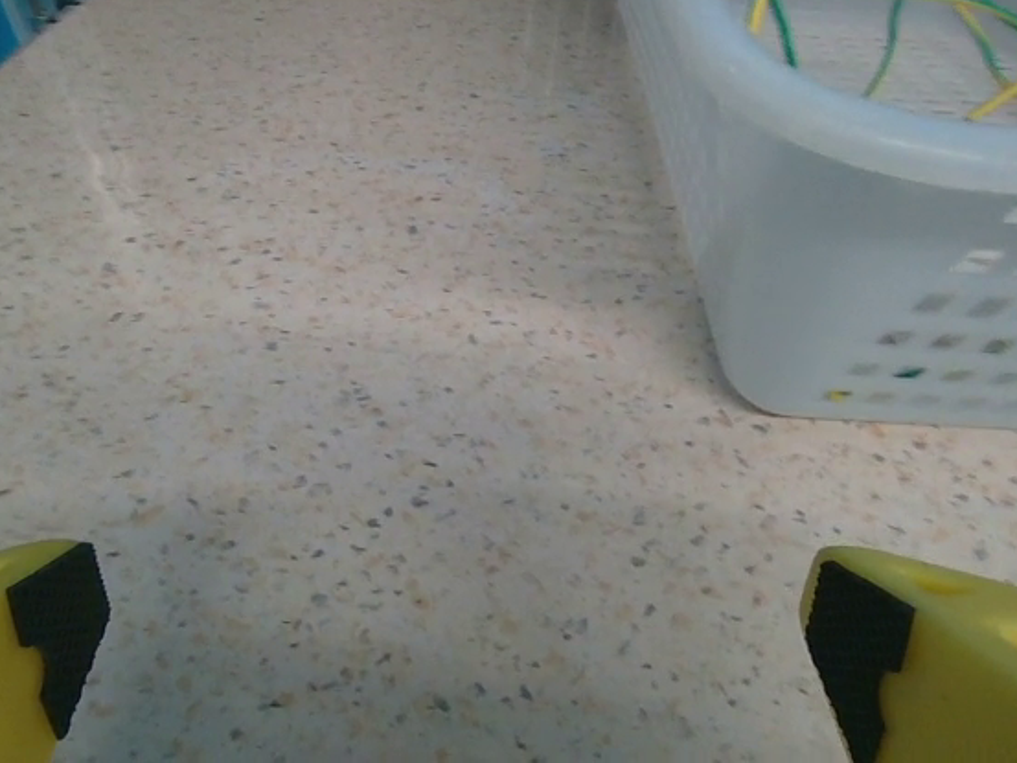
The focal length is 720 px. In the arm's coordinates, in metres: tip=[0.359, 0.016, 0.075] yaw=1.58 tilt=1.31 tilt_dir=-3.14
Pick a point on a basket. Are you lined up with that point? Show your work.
Basket: at (856, 225)
Going straight down, the gripper lands at: (440, 748)
Gap right in the picture ~ 0.070 m
Gap up in the picture ~ 0.055 m
Picture right, in the arm's axes = (cos(yaw), sin(yaw)) = (cos(1.58), sin(1.58)) = (-0.009, 1.000)
Picture up, in the arm's axes = (-sin(yaw), cos(yaw)) = (-1.000, -0.009)
Move = gap right * picture right + gap up * picture up = 0.070 * (-0.009, 1.000) + 0.055 * (-1.000, -0.009) = (-0.056, 0.070) m
New position = tip + move = (0.359, 0.016) + (-0.056, 0.070) = (0.303, 0.086) m
Length of the move = sqrt((-0.056)**2 + 0.070**2) = 0.090 m
Lined up (within 0.02 m)? 0.090 >= 0.02, so no
